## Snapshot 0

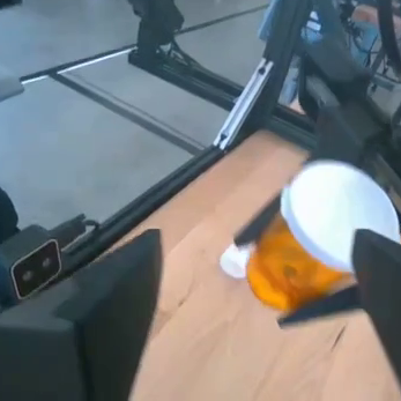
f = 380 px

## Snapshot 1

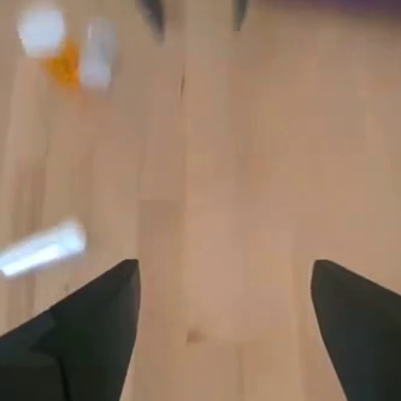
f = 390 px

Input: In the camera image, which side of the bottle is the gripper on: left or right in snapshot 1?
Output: Right
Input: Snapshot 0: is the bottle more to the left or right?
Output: Right
